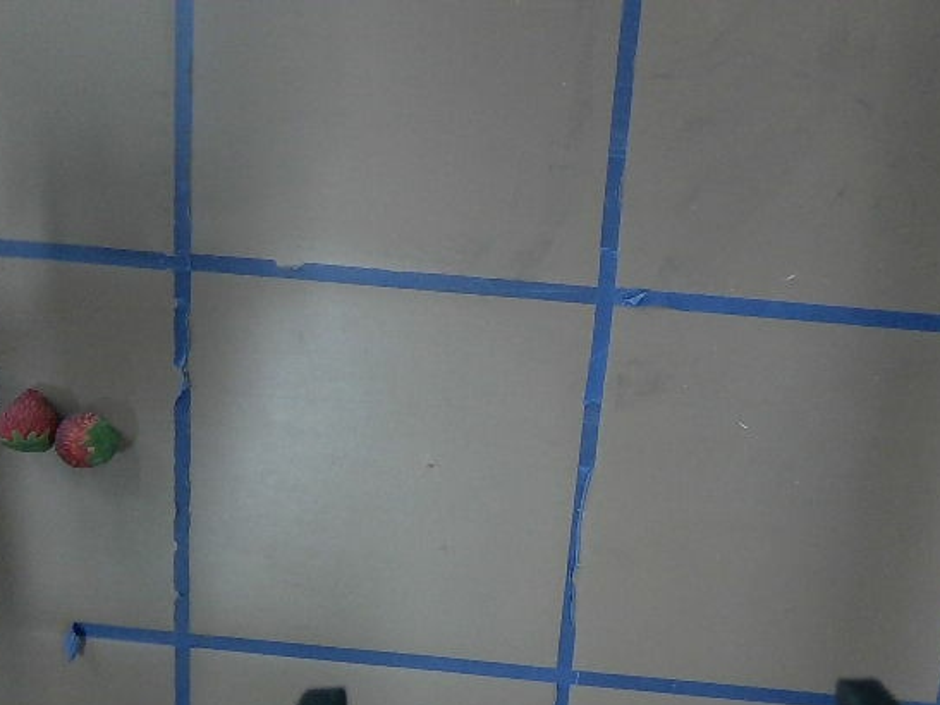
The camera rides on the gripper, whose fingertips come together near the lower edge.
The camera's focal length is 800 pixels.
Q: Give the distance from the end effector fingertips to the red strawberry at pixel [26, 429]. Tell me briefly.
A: 42.4 cm away.
